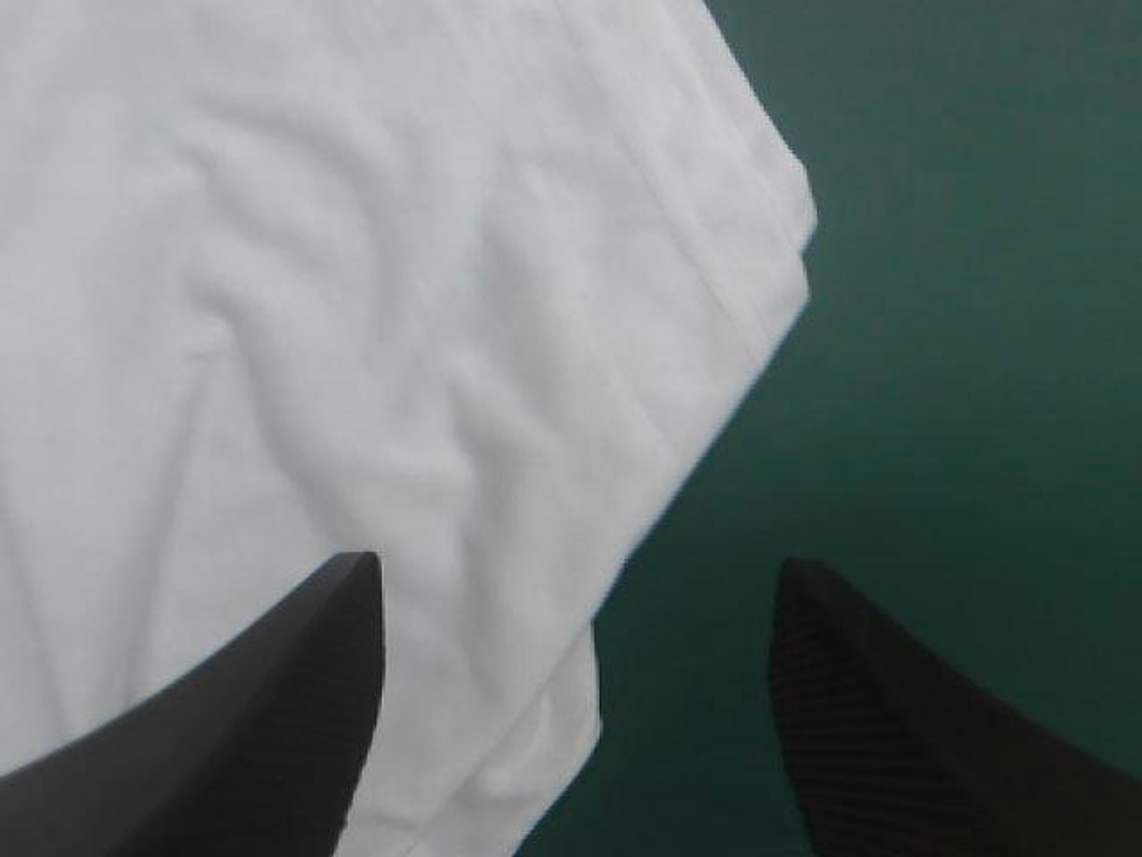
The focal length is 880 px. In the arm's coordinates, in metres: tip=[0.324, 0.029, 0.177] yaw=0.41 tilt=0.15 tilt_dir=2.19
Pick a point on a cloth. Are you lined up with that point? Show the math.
Cloth: pixel (418, 281)
Spot straight below the gripper: (586, 426)
Offset right in the image ≈ -0.042 m
Offset up in the image ≈ 0.036 m
Image right, in the arm's axes = (cos(yaw), sin(yaw)) = (cos(0.41), sin(0.41)) = (0.917, 0.399)
Image up, in the arm's axes = (-sin(yaw), cos(yaw)) = (-0.399, 0.917)
Move = offset right · image right + offset up · image up = -0.042 · (0.917, 0.399) + 0.036 · (-0.399, 0.917) = (-0.053, 0.016) m
Goal = tip + move = (0.324, 0.029) + (-0.053, 0.016) = (0.271, 0.045) m
Distance to move = √((-0.053)² + 0.016²) = 0.055 m
Lined up (within 0.02 m)? 0.055 ≥ 0.02, so no
